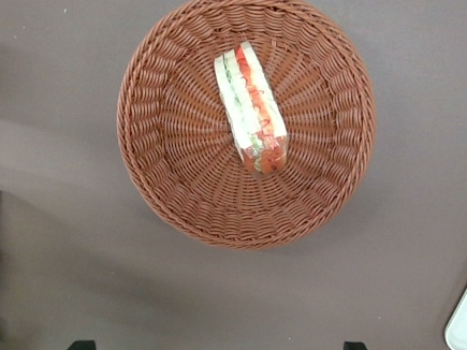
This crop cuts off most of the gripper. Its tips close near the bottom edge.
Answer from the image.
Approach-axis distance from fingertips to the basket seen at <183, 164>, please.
14.9 inches.
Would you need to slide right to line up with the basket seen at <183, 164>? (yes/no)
No.
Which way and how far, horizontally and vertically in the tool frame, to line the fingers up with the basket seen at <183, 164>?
3.0 inches to the left and 2.1 inches up.
